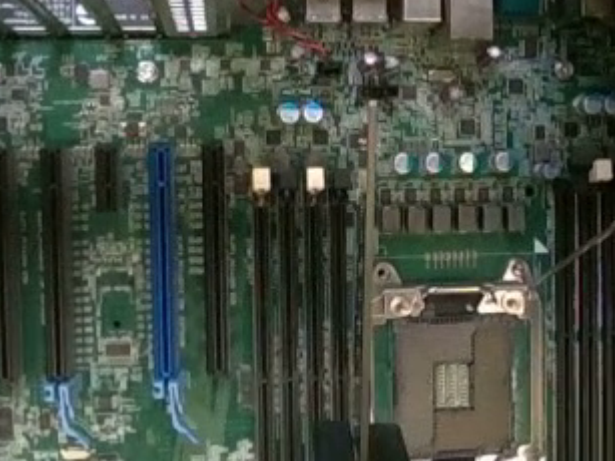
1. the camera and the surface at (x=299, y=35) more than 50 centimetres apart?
No
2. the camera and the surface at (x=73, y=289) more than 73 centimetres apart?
No
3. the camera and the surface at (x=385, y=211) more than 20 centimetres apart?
Yes
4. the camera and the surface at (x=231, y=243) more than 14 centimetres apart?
Yes
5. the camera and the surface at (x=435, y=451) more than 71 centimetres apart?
No
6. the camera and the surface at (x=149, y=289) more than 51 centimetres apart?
No
